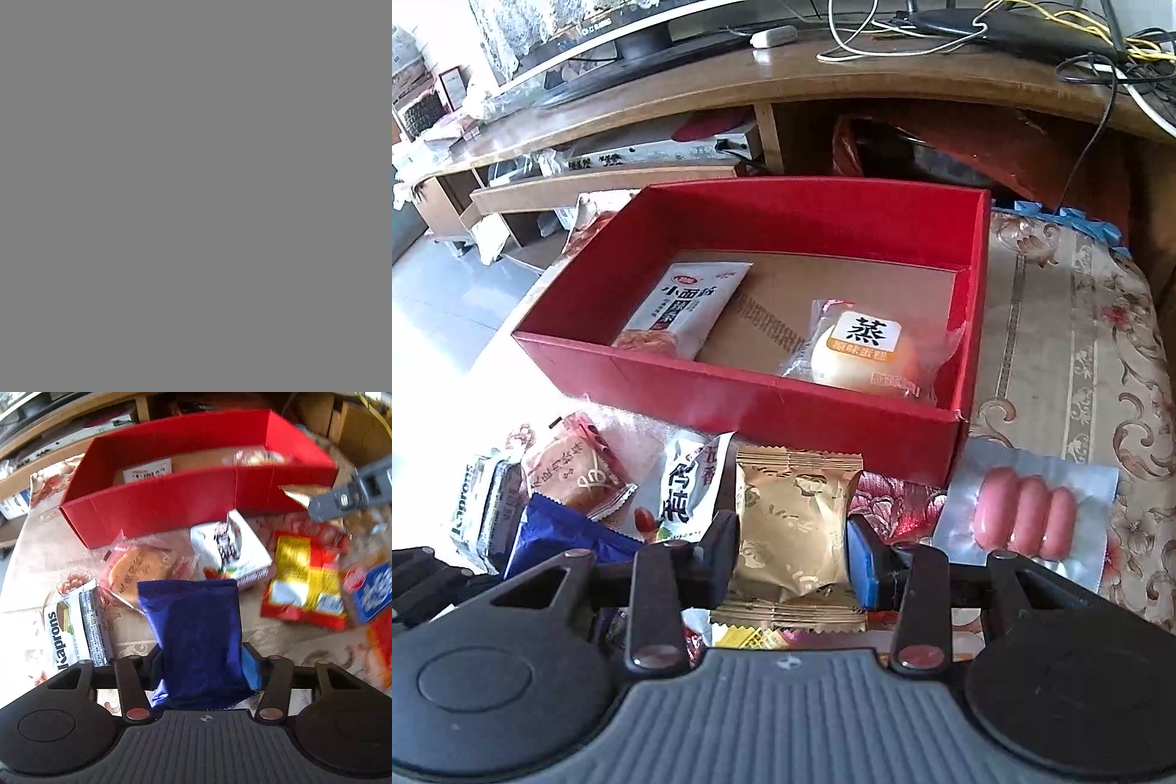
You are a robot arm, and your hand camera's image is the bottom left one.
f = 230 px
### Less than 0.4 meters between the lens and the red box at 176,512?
Yes.

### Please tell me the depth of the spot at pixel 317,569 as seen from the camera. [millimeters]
172 millimeters or so.

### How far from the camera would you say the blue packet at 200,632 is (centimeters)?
Its depth is about 13.2 centimeters.

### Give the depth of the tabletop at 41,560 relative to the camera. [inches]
That's 9.4 inches.

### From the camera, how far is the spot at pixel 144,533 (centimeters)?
23.2 centimeters from the camera.

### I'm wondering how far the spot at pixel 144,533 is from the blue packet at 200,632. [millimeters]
Looks like 144 millimeters.

